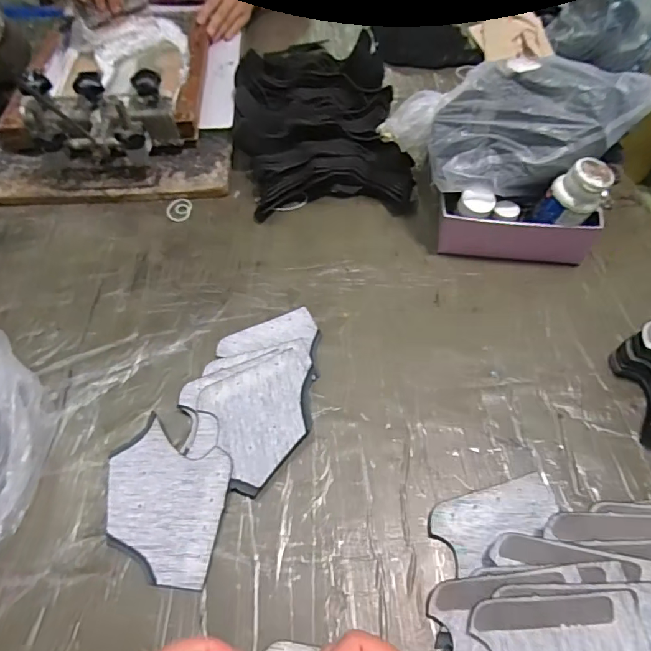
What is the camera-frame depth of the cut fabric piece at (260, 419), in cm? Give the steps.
Edge pixels: (208, 385), (260, 489)
True span across the line of sight ≈ 11.0 cm
Apparent span = √((260 - 208)² + (489 - 385)²) = 116 px
Focal length ≈ 460 px
Distance = focal length × true span / apparent span = 460 × 11.0 / 116 = 43.6 cm
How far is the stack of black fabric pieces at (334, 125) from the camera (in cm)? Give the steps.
Edge pixels: (362, 29), (362, 196)
True span across the line of sight ≈ 24.7 cm
Apparent span = 196 - 29 = 167 px
Distance = focal length × true span / apparent span = 460 × 24.7 / 167 = 68.0 cm
